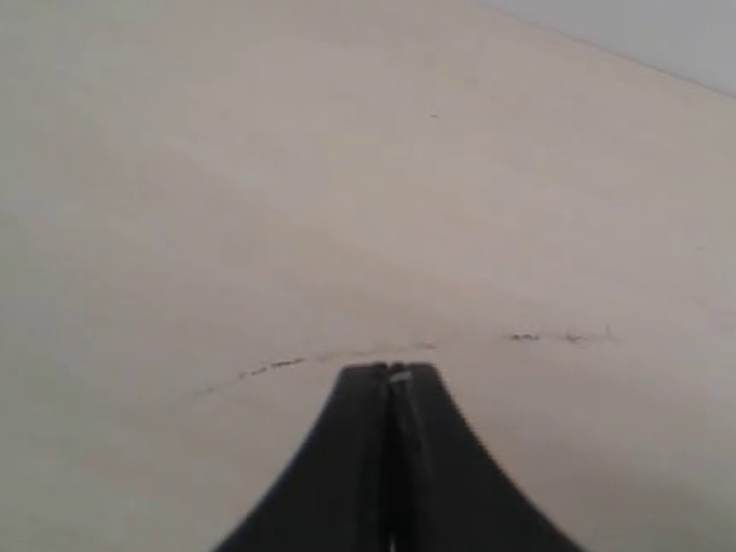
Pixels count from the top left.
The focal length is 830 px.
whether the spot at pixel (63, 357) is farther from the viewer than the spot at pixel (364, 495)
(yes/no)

yes

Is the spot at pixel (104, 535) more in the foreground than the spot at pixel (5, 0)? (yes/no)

yes

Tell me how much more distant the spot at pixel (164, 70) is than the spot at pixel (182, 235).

9.4 centimetres

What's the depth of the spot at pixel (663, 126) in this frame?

58.1 centimetres

